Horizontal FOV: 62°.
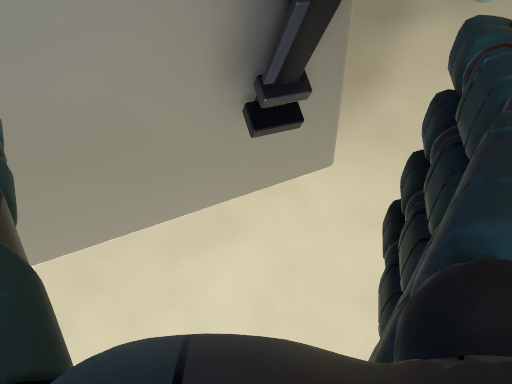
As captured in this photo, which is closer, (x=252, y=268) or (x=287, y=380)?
(x=287, y=380)

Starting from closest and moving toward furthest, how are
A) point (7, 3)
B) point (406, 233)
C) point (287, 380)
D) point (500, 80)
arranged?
1. point (287, 380)
2. point (500, 80)
3. point (406, 233)
4. point (7, 3)

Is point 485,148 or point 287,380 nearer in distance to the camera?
point 287,380

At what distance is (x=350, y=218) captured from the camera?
3.786 feet

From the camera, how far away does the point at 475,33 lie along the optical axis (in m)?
0.137

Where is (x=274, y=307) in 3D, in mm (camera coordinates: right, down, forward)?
(50, 310, 1141)

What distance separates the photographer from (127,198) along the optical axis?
627mm

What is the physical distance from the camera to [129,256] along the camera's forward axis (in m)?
1.226

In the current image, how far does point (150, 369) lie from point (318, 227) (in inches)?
45.10

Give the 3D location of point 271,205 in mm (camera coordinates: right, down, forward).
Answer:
(43, 38, 1192)

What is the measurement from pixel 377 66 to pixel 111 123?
39.53 inches

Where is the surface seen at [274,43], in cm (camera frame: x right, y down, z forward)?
(1.5, -12.0, 34.5)

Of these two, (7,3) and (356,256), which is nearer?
(7,3)

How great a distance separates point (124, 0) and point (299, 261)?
3.185ft

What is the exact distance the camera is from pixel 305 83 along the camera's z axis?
0.386m

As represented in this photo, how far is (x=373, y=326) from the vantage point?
3.595ft

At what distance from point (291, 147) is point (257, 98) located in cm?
21.4

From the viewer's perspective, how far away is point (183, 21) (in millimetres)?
285

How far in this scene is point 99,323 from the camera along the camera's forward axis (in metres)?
1.203

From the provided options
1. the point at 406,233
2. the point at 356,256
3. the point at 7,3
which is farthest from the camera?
the point at 356,256

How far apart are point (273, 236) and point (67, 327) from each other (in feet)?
2.114

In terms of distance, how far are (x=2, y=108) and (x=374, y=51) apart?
43.73 inches

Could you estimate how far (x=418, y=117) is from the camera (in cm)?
117.7
